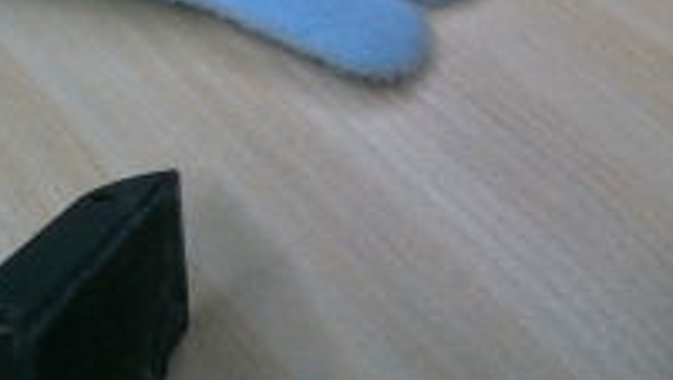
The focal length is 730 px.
How far apart, point to point, are pixel (x=126, y=233) and pixel (x=132, y=99), in cm? No need to be exact. Spell it out.
Five centimetres

Work out whether pixel (x=15, y=361) or pixel (x=95, y=5) is the more distant one.
Pixel (x=95, y=5)

Depth of pixel (x=132, y=99) from the viewer, in cm? No need to be exact. Spell it out.
Twelve centimetres

Compute the depth of pixel (x=274, y=112) in camera coordinates. Measure in cm. No need to be exact. Spell it out.
Twelve centimetres

Need to know the nearer one: pixel (x=126, y=233) or pixel (x=334, y=122).
Pixel (x=126, y=233)

